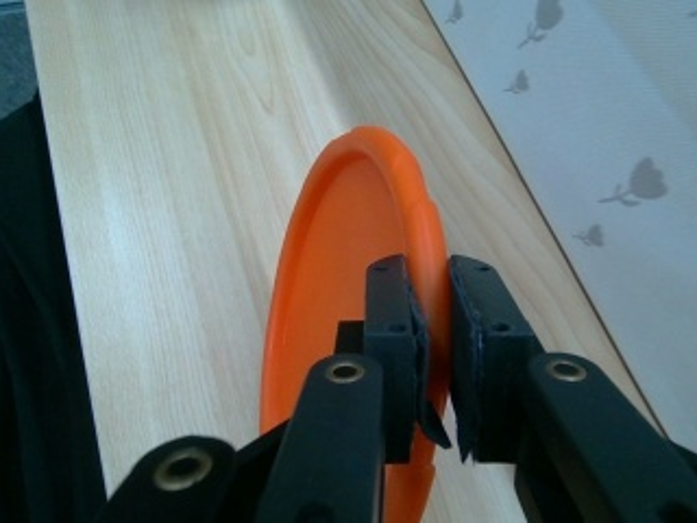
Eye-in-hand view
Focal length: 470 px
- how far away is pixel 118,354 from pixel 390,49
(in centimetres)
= 25.2
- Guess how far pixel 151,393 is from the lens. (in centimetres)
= 23.2
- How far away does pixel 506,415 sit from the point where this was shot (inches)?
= 3.0
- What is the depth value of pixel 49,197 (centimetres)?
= 34.1
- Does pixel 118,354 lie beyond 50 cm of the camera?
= No
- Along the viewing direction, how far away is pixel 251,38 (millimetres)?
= 320
